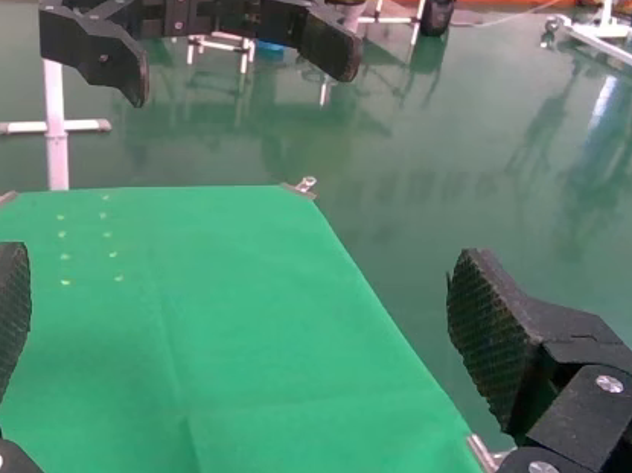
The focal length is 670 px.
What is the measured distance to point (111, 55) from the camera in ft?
0.95

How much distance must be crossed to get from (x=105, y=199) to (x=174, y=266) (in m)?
0.24

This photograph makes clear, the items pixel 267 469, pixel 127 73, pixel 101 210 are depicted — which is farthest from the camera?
pixel 101 210

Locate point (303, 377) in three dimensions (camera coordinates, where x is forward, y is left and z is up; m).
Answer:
(0.854, 0.019, -0.179)

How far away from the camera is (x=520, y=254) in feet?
8.23

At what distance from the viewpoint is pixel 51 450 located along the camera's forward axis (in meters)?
0.70

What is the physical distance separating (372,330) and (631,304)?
5.515 feet

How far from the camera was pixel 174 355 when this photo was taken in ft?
2.81

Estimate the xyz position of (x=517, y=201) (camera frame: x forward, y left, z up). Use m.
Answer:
(2.827, -0.785, 0.141)

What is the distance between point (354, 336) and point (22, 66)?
9.836 feet

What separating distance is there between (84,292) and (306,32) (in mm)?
686

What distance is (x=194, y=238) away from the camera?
1089mm

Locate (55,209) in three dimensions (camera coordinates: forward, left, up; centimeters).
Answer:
(111.6, 45.9, 4.8)

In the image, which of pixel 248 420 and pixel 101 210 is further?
pixel 101 210

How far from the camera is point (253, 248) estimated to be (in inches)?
42.84

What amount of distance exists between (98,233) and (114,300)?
18.0cm

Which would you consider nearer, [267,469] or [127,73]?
[127,73]

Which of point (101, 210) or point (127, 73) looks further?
point (101, 210)

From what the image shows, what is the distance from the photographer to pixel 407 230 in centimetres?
253.8

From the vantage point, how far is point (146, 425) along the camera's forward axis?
0.75 metres

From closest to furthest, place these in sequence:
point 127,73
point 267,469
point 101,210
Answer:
point 127,73, point 267,469, point 101,210

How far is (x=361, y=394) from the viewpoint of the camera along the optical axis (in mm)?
846

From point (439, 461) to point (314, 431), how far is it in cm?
14.0
